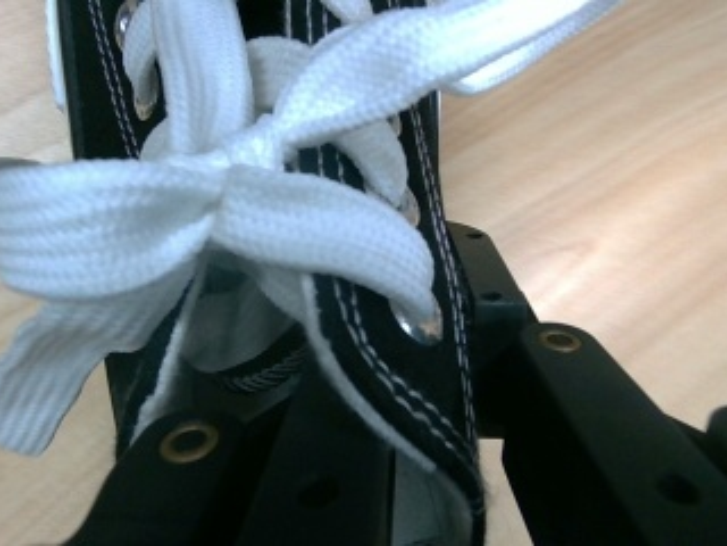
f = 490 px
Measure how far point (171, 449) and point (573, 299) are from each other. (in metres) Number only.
0.140
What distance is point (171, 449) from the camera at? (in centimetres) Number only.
6.2
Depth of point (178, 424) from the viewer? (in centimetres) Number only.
6.6
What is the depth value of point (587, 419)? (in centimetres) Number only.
5.9
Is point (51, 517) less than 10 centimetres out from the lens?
No
